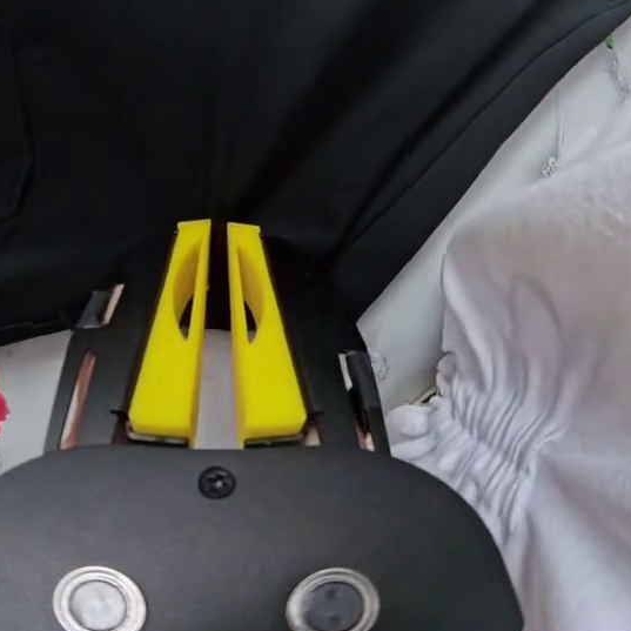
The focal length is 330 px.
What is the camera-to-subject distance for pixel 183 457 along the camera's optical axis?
0.05m

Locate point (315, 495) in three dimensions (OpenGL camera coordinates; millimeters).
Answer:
(2, -32, -56)

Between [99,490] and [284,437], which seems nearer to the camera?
[99,490]

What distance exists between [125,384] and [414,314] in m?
0.17

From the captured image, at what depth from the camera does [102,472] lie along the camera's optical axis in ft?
0.16

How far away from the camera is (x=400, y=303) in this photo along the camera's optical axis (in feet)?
0.67

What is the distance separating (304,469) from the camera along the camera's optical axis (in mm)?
58

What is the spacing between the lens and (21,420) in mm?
182

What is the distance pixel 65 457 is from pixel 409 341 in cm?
19.1

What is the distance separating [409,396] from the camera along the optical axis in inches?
8.39

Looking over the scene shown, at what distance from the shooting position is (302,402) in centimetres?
7.5

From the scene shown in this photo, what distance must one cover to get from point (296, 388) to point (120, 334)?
4.5 centimetres

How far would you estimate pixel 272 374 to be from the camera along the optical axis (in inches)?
3.05

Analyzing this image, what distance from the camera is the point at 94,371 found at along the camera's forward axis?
0.214ft

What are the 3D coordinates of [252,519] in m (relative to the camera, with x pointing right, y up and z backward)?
(-0.008, -0.035, -0.051)

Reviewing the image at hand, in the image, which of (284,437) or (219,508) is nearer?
(219,508)

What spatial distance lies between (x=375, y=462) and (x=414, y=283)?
0.504 feet

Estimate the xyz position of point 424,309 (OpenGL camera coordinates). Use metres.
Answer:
(0.068, 0.002, -0.206)
